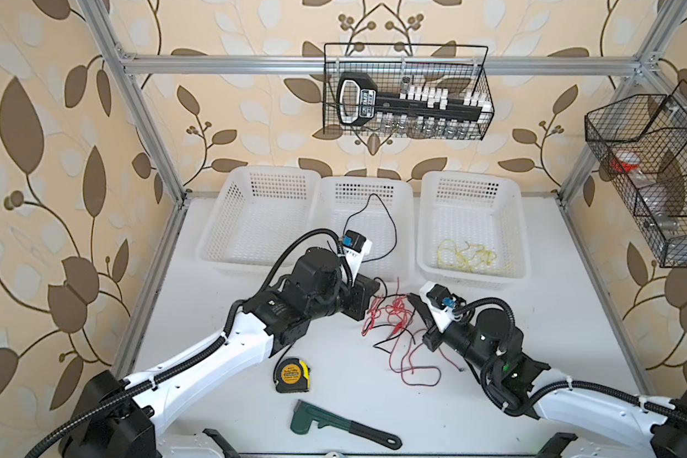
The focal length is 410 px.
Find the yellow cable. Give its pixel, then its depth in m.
(473, 258), 1.058 m
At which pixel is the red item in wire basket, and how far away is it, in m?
(616, 163), 0.833 m
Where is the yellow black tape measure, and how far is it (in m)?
(294, 375), 0.852 m
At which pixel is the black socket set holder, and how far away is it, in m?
(359, 100), 0.853 m
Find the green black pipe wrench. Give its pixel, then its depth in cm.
(305, 413), 81.9 cm
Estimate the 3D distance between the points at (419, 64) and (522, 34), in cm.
23.1
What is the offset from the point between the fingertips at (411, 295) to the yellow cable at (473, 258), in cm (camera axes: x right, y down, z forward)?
20.3, -5.9, 25.5
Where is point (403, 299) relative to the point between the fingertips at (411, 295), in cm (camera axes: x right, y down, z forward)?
-1.3, 1.1, 1.4
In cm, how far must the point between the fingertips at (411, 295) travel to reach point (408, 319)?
9.5
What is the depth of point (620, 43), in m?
0.907
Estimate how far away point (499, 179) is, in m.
1.135
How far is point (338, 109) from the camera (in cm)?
87.3
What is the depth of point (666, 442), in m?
0.431
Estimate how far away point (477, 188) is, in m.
1.141
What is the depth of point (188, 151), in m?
1.145
